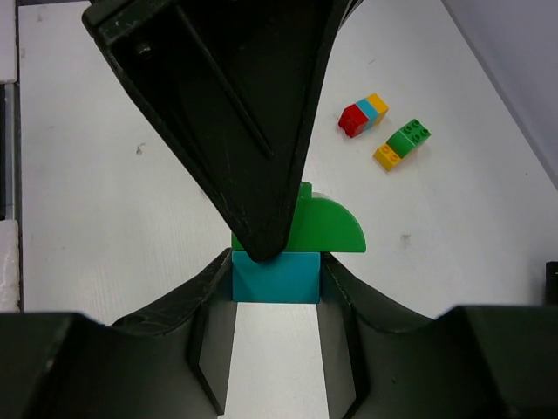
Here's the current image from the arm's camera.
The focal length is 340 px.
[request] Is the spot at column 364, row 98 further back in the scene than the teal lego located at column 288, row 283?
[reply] yes
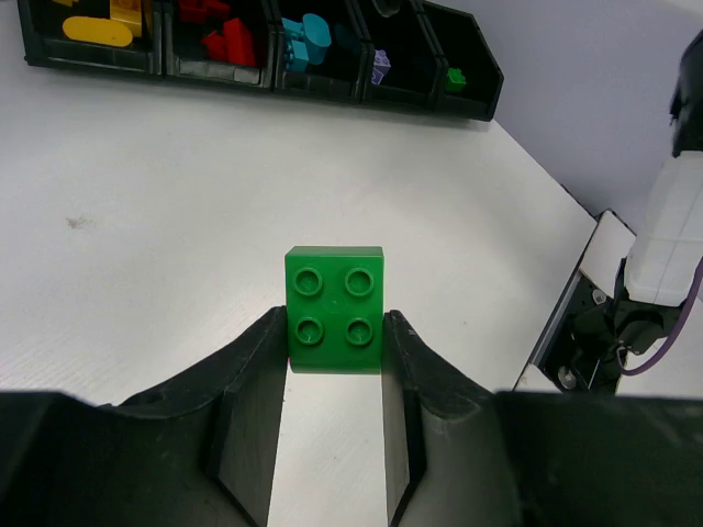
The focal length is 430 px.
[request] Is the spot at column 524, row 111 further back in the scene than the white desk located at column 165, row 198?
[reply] yes
